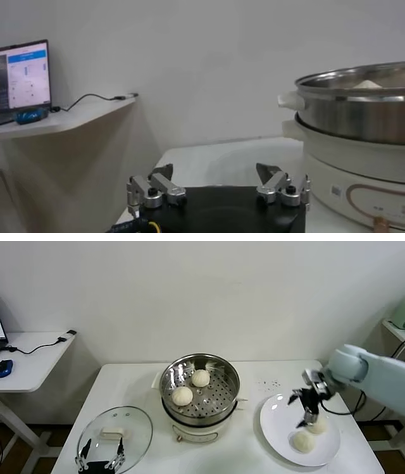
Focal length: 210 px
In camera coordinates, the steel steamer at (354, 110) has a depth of twenty-eight centimetres.
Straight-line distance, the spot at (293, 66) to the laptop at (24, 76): ninety-three centimetres.
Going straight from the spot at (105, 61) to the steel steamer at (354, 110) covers seventy-five centimetres.
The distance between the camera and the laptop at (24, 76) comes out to seventy-four centimetres.
